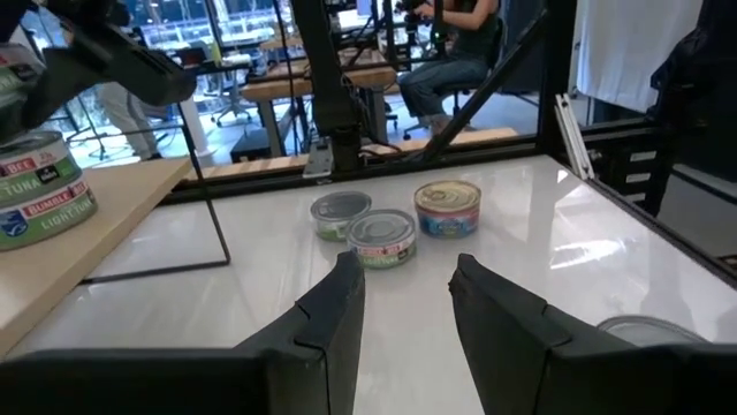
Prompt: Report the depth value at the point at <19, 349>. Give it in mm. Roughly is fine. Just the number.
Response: 384

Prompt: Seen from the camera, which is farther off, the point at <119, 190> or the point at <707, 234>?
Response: point at <707, 234>

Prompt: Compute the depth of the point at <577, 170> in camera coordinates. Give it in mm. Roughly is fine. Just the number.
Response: 583

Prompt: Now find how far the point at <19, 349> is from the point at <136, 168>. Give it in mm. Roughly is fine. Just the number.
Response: 221

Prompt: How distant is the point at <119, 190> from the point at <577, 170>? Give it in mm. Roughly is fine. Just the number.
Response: 609

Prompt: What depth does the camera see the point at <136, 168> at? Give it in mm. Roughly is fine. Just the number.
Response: 396

